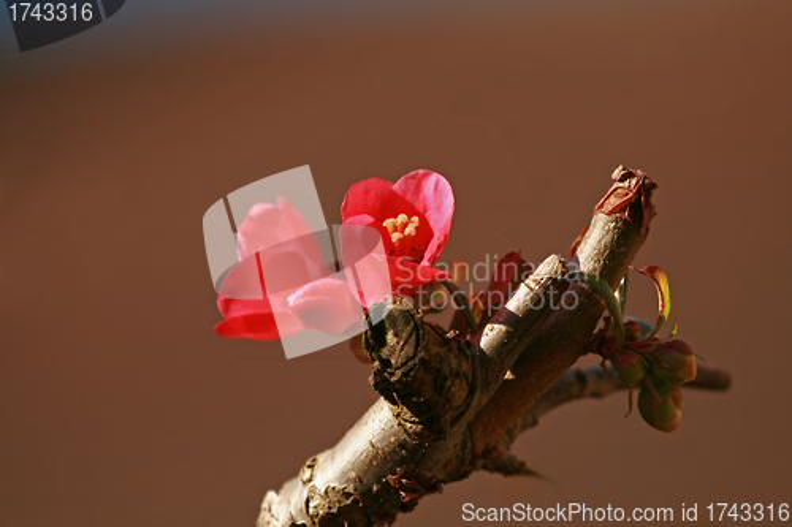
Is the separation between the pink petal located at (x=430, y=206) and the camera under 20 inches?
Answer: yes
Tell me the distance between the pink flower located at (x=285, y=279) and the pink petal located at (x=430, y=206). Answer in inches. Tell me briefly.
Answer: I'd say 1.7 inches.
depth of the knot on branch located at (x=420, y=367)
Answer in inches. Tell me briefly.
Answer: It's 6.8 inches away.
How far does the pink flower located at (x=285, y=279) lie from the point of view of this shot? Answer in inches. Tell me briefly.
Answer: 8.1 inches or so.
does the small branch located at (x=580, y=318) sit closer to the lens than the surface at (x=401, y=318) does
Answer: no
